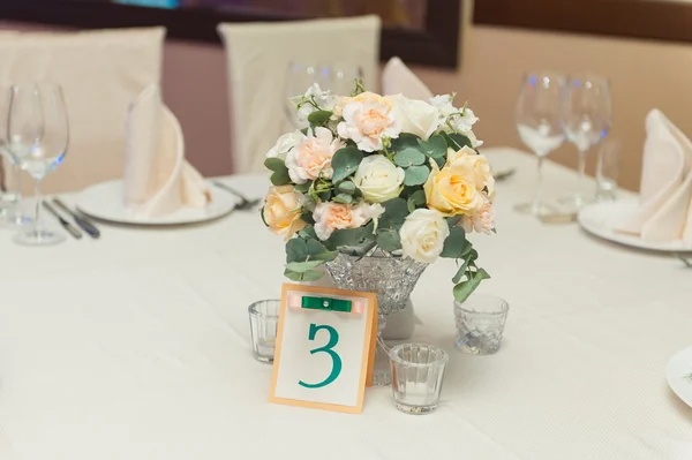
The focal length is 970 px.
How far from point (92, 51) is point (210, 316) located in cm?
117

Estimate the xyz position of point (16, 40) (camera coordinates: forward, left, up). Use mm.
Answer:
(2139, 727, 417)

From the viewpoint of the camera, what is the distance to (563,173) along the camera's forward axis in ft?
7.02

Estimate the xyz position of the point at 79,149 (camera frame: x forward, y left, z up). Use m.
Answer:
(2.25, 0.62, 0.19)

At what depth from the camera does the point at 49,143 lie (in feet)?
5.16

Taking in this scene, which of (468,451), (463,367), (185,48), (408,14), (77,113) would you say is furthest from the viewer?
(185,48)

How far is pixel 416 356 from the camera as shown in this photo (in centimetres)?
109

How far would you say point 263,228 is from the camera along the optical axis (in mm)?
1679

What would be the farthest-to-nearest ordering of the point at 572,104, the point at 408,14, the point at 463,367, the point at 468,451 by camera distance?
the point at 408,14 > the point at 572,104 > the point at 463,367 > the point at 468,451

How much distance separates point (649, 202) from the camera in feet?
5.32

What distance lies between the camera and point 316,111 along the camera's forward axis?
106 cm

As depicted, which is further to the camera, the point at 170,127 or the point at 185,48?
the point at 185,48

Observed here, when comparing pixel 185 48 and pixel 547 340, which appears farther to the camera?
pixel 185 48

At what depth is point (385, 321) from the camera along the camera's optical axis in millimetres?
1181

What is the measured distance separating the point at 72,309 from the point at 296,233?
0.40 meters

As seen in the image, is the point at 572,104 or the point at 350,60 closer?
the point at 572,104

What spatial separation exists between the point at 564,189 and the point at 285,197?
42.8 inches

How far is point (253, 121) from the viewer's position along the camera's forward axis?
8.12 feet

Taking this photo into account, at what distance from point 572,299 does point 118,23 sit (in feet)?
9.67

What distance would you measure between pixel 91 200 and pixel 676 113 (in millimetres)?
1710

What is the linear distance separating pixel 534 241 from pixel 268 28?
1.10 meters

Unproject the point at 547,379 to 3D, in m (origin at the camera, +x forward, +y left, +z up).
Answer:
(1.14, -0.24, -0.18)

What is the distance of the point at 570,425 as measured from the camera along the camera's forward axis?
1029 mm
